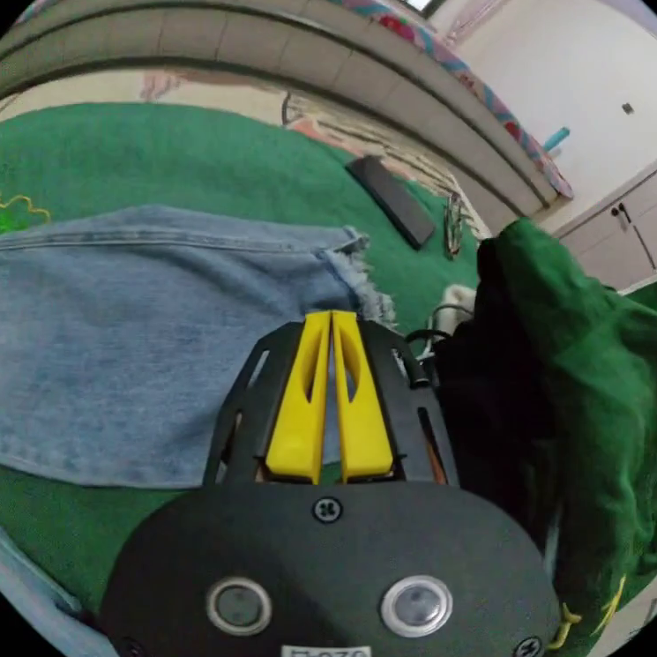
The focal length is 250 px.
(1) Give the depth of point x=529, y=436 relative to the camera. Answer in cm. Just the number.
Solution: 16.2
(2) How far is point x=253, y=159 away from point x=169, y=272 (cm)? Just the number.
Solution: 28.7
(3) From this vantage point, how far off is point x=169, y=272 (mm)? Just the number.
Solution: 246
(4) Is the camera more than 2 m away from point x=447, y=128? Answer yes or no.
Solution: No
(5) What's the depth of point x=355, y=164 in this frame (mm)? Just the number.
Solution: 495
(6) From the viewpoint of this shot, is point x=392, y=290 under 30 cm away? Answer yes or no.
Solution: No
